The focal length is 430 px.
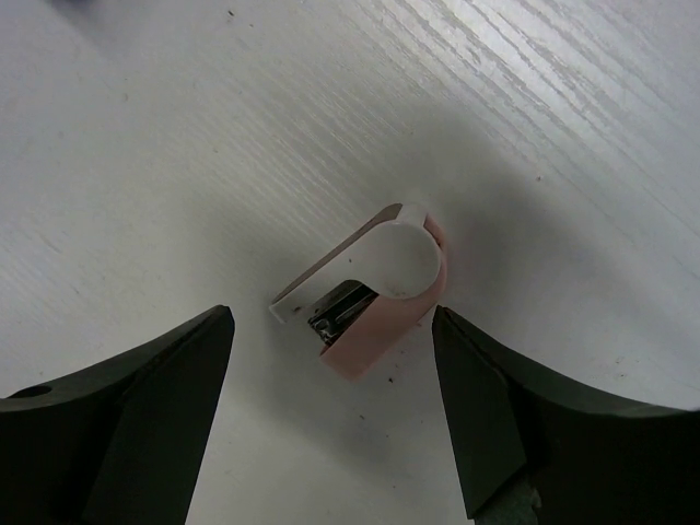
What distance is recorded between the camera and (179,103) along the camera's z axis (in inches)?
6.29

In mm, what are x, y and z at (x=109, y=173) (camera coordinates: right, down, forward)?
(-100, -40, 177)

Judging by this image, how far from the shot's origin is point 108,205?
18.2 cm

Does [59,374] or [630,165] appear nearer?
[630,165]

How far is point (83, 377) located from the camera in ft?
0.276

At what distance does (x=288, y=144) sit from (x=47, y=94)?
0.344 ft

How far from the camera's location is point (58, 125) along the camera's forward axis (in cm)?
17.5

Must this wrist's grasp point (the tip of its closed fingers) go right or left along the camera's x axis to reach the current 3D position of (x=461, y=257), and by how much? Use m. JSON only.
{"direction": "right", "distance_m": 0.046}

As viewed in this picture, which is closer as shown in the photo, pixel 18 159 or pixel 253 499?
pixel 18 159

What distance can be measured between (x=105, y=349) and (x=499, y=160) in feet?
0.654

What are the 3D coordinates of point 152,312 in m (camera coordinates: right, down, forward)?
(-0.091, 0.020, 0.196)

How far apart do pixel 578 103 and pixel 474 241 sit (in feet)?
0.174

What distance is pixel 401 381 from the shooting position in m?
0.177

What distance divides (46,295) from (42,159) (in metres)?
0.068

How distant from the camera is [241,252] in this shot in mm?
175

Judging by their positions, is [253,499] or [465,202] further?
[253,499]

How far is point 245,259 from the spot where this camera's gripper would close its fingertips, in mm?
49

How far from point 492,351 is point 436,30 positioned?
99 millimetres

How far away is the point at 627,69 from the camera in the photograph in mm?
125

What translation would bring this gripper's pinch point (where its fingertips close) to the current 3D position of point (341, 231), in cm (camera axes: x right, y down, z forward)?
(0.3, -3.1, 1.2)

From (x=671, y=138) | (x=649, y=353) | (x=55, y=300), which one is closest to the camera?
(x=671, y=138)

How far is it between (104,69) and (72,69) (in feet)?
0.048

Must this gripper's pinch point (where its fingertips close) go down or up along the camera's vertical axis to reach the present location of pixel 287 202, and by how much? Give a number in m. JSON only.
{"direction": "up", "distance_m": 0.042}

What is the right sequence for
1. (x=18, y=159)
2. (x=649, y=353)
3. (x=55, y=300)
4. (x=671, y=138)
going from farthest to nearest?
(x=55, y=300) → (x=18, y=159) → (x=649, y=353) → (x=671, y=138)

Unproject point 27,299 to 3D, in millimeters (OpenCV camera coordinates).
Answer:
(-162, 15, 212)

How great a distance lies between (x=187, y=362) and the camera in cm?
10.9

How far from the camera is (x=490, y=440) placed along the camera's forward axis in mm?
93
